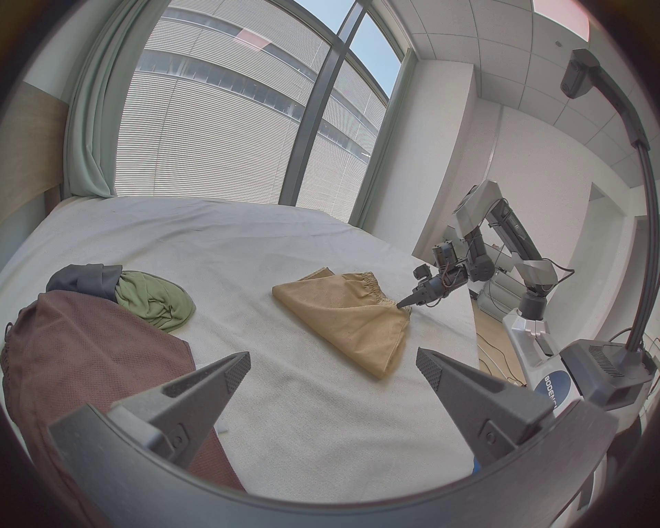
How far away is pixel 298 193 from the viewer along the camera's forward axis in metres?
1.52

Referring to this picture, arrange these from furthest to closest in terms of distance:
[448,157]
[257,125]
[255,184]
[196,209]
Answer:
[448,157] → [255,184] → [257,125] → [196,209]

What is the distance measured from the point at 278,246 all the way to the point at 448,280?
513mm

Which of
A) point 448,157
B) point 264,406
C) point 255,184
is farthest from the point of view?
point 448,157

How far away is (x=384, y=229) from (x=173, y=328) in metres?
2.23

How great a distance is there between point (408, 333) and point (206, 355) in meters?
0.40

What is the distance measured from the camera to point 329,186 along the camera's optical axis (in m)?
1.80

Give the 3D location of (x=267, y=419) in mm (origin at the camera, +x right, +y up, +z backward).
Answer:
(-70, -174, -153)

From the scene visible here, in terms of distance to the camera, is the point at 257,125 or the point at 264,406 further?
the point at 257,125

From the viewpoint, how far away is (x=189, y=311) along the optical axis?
8.88 inches

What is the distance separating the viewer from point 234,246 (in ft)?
1.59

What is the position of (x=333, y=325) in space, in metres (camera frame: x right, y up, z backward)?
(0.006, -0.100, -0.287)

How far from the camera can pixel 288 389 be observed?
0.20m

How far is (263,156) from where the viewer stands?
1213 millimetres

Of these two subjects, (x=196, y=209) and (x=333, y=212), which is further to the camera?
(x=333, y=212)

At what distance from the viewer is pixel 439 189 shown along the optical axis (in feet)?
5.73

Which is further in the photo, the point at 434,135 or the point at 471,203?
the point at 434,135

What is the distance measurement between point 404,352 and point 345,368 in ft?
0.47

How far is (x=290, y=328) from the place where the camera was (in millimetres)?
292

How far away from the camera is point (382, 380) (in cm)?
24.6

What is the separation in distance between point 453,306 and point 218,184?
1.52 meters

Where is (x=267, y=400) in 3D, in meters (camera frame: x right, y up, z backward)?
(-0.075, -0.163, -0.174)

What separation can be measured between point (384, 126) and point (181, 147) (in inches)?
80.26
